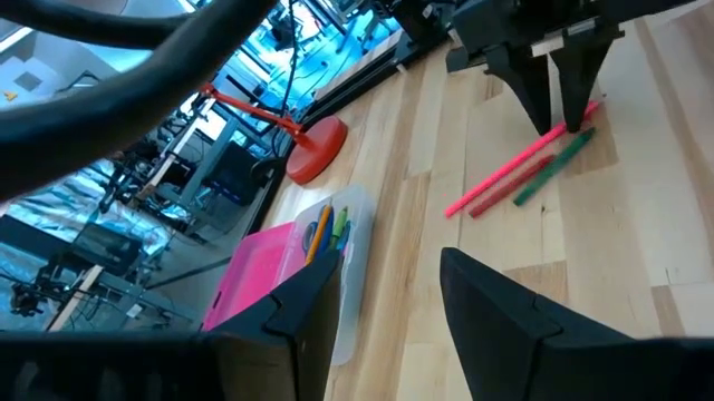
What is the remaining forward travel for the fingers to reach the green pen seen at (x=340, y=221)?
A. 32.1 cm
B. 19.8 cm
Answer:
A.
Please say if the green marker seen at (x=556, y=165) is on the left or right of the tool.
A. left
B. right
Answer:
B.
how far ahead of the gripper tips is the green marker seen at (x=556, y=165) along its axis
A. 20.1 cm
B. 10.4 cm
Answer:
A.
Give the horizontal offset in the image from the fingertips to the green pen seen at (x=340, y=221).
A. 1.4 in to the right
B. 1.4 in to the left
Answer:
B.
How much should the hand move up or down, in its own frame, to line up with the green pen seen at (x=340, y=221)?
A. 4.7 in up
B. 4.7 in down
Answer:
B.
